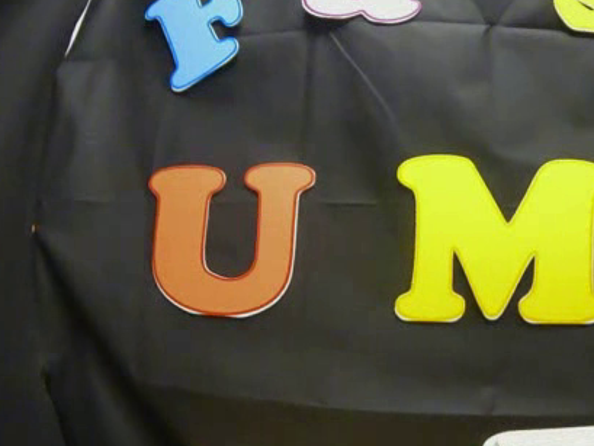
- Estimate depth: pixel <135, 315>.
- That's 78.0 cm.
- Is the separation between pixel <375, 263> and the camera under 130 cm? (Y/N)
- Y.
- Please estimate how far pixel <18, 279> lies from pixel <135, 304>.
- It comes to 24.5 cm.
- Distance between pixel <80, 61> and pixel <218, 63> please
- Around 31.3 cm, point to point.
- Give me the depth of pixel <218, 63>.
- Maybe 83.2 cm.
